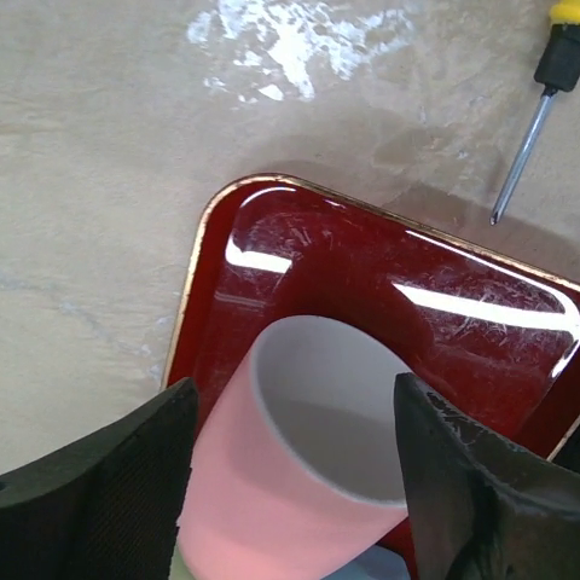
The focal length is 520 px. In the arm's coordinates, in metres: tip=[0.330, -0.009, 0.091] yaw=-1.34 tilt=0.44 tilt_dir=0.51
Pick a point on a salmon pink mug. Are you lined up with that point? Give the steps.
Salmon pink mug: pixel (295, 486)
Spot straight below the gripper: (329, 285)
Gap right in the picture ≈ 0.000 m
Gap up in the picture ≈ -0.032 m
Picture right, in the arm's axes = (cos(yaw), sin(yaw)) = (cos(-1.34), sin(-1.34)) = (0.229, -0.973)
Picture up, in the arm's axes = (-sin(yaw), cos(yaw)) = (0.973, 0.229)
Move = gap right × picture right + gap up × picture up = 0.000 × (0.229, -0.973) + (-0.032) × (0.973, 0.229) = (-0.031, -0.007) m
Target = tip + move = (0.330, -0.009) + (-0.031, -0.007) = (0.299, -0.016) m
Length of the move = √((-0.031)² + (-0.007)²) = 0.032 m
Lined up (within 0.02 m)? 0.032 ≥ 0.02, so no
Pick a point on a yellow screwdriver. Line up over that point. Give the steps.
Yellow screwdriver: pixel (566, 41)
Spot straight below the gripper: (329, 285)
Gap right in the picture ≈ 0.074 m
Gap up in the picture ≈ 0.092 m
Picture right, in the arm's axes = (cos(yaw), sin(yaw)) = (cos(-1.34), sin(-1.34)) = (0.229, -0.973)
Picture up, in the arm's axes = (-sin(yaw), cos(yaw)) = (0.973, 0.229)
Move = gap right × picture right + gap up × picture up = 0.074 × (0.229, -0.973) + 0.092 × (0.973, 0.229) = (0.106, -0.051) m
Target = tip + move = (0.330, -0.009) + (0.106, -0.051) = (0.436, -0.060) m
Length of the move = √(0.106² + (-0.051)²) = 0.118 m
Lined up before moving (within 0.02 m)? 0.118 ≥ 0.02, so no
